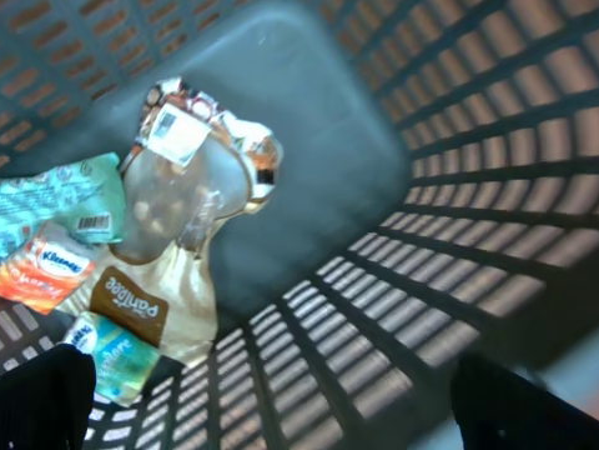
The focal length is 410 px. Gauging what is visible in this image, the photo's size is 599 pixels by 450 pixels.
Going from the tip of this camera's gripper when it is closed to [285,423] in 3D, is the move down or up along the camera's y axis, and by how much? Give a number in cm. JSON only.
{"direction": "down", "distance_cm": 6.3}

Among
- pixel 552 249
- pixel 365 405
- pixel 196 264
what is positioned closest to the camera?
pixel 365 405

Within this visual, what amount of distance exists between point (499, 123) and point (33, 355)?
1.243 feet

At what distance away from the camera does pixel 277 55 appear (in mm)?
374

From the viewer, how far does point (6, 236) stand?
0.307 m

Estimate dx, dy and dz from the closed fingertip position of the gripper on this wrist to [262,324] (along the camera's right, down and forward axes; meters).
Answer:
(-0.023, 0.048, 0.237)

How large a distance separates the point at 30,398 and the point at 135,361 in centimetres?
28.2

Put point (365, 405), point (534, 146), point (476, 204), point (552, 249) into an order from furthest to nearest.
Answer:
point (476, 204) > point (534, 146) > point (552, 249) > point (365, 405)

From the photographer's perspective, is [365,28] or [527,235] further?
[365,28]

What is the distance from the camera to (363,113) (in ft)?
1.273

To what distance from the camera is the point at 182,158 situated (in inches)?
12.89

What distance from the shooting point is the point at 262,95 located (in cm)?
37.2

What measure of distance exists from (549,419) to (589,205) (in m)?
0.172

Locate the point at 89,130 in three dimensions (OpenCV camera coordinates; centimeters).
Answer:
(-18.5, -8.3, 34.3)

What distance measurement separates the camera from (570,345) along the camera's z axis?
148 millimetres

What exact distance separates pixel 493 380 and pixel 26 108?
0.326m

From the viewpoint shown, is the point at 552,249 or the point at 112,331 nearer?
the point at 552,249

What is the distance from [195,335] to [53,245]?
13.4 cm

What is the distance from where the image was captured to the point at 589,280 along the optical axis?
168 mm

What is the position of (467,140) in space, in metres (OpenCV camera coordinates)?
(0.122, -0.062, 0.306)

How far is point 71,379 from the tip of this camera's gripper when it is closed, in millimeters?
44

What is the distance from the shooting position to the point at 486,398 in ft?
0.279

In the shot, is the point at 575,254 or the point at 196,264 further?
the point at 196,264

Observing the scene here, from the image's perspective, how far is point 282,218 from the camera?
14.80 inches

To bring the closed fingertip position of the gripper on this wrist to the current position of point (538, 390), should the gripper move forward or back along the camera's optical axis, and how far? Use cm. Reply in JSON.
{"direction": "back", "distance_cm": 1.8}

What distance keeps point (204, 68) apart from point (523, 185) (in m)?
0.273

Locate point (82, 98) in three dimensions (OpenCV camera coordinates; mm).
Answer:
(-175, -102, 313)
